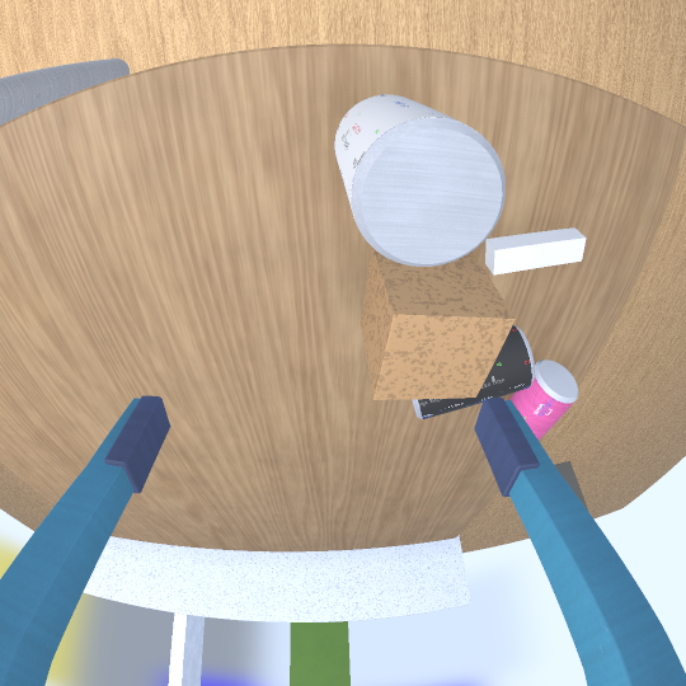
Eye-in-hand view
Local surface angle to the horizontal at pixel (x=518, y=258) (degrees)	0
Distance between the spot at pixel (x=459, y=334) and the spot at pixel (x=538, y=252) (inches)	5
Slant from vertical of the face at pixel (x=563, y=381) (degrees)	0
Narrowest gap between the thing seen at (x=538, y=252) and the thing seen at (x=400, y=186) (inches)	3
